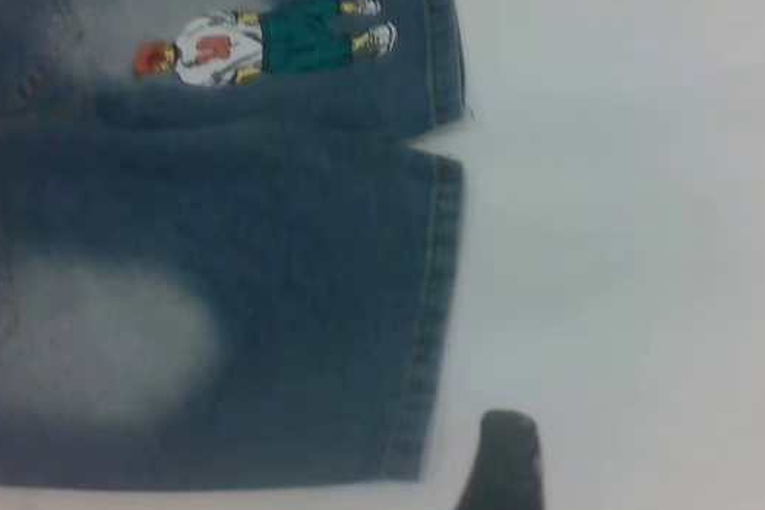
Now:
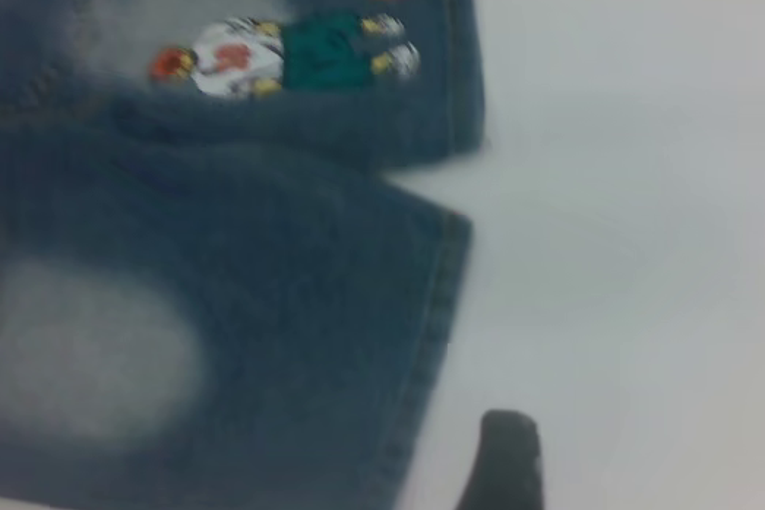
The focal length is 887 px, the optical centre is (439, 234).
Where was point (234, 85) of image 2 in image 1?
[217, 74]
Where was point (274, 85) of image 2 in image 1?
[256, 71]
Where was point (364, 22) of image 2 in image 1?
[344, 5]
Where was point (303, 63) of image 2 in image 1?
[284, 48]
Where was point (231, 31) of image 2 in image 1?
[213, 23]
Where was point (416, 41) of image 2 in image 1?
[394, 20]
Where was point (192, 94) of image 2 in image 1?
[176, 86]
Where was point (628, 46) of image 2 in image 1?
[600, 9]
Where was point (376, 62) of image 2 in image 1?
[357, 42]
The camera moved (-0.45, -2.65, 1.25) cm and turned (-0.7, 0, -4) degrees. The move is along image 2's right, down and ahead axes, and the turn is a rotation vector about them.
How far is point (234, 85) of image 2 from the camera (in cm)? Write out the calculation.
In image 1: (217, 74)
Lens distortion: small
With the camera's turn undone = (217, 74) rotated by (0.7, 0, 4) degrees = (229, 48)
Disparity in y = 48 − 85 = -37 px
Pixels from centre = 48 − 234 = -186 px
Depth = (focal length × move down − pixels from centre × move ahead) / disparity = (887 × (-2.65) − (-186) × 1.25) / (-37) = (-2350.55 − (-232.5)) / (-37) = -2118.05 / (-37) = 57.2 cm
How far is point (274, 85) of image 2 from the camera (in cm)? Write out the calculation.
In image 1: (256, 71)
Lens distortion: small
With the camera's turn undone = (256, 71) rotated by (0.7, 0, 4) degrees = (268, 47)
Disparity in y = 47 − 85 = -38 px
Pixels from centre = 47 − 234 = -187 px
Depth = (focal length × move down − pixels from centre × move ahead) / disparity = (887 × (-2.65) − (-187) × 1.25) / (-38) = (-2350.55 − (-233.75)) / (-38) = -2116.8 / (-38) = 55.7 cm
